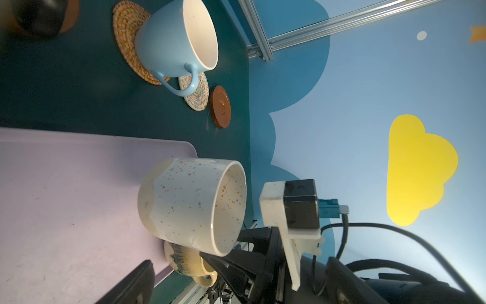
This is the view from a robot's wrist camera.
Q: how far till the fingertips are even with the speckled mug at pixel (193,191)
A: 6.0 cm
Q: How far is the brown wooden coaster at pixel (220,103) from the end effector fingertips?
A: 44.3 cm
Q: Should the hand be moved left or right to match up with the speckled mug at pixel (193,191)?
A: Left
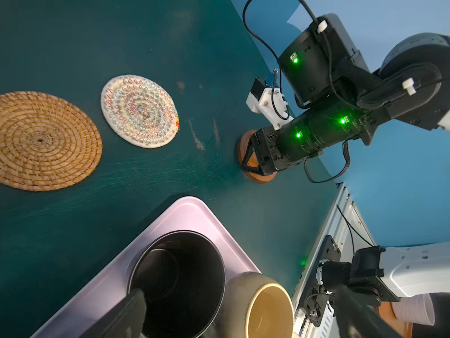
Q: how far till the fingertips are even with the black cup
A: 11.8 cm
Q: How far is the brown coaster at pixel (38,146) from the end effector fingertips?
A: 25.7 cm
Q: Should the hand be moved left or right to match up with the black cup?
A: Left
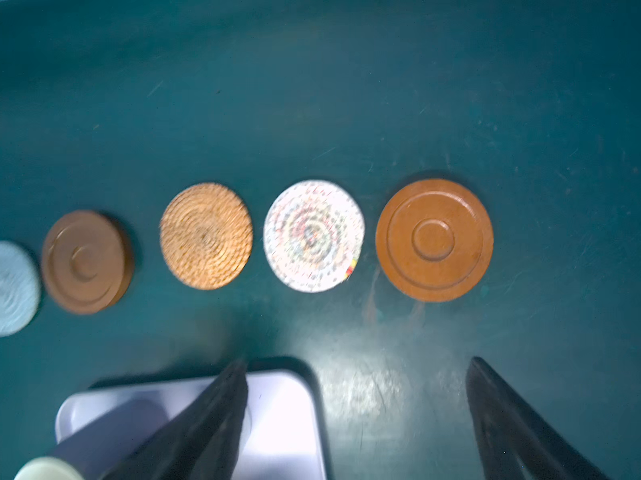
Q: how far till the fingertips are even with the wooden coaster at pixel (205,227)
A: 20.1 cm
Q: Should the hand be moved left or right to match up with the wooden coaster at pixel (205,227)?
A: Left
